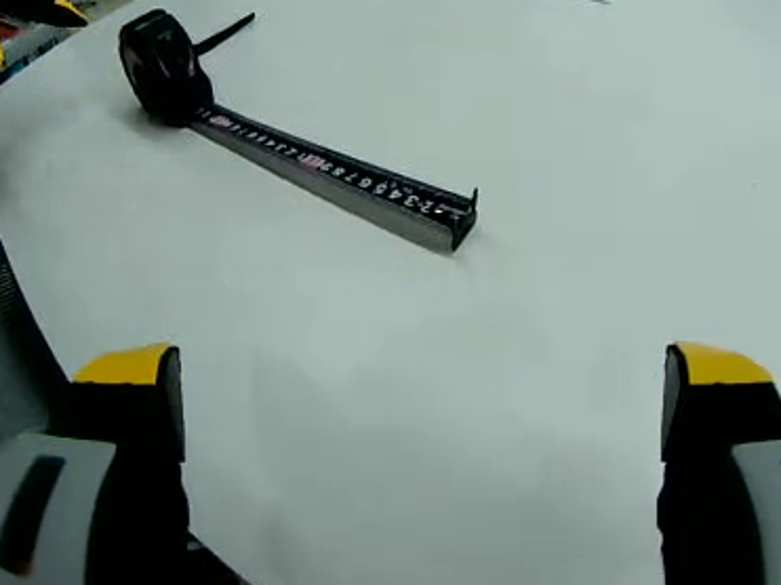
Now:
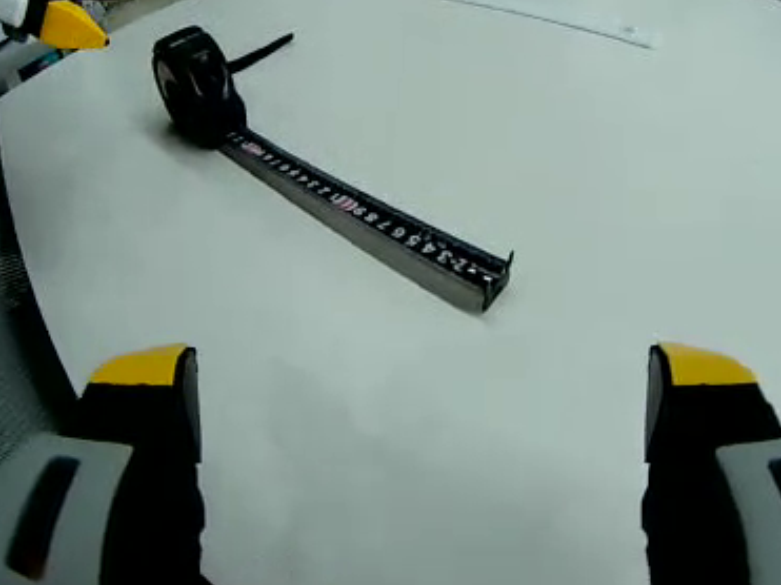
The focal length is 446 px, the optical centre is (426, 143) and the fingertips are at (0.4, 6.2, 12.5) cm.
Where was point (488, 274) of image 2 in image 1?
[455, 212]
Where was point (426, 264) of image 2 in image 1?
[393, 209]
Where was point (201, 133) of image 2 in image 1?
[170, 112]
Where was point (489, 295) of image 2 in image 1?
[457, 233]
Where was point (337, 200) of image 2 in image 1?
[305, 159]
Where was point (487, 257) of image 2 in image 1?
[452, 197]
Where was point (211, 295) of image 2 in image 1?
[190, 270]
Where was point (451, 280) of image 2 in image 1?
[419, 222]
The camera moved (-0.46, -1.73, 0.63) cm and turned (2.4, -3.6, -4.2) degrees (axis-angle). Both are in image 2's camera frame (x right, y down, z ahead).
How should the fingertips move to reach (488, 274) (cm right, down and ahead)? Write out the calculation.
In image 1: (455, 212)
Lens distortion: too large to triangulate
Estimated depth ≈ 20.7 cm
Right of the camera ≈ 3.0 cm
Down from the camera ≈ 6.3 cm
From the fingertips = (right, down, depth) - fingertips = (3.0, 6.3, 20.7) - (0.4, 6.2, 12.5) = (2.6, 0.1, 8.2) cm
Would the fingertips close on that exact spot? no
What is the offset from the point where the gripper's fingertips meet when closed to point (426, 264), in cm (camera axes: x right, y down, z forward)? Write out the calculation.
In image 1: (393, 209)
Lens distortion: too large to triangulate
Estimated depth ≈ 21.7 cm
Right of the camera = (x - centre x) · depth / focal length = (426 - 426) · 21.7 / 446 = 0.0 cm
Down from the camera = (y - centre y) · depth / focal length = (264 - 143) · 21.7 / 446 = 5.9 cm
From the fingertips = (right, down, depth) - fingertips = (0.0, 5.9, 21.7) - (0.4, 6.2, 12.5) = (-0.4, -0.3, 9.2) cm
Would the fingertips close on that exact spot? no
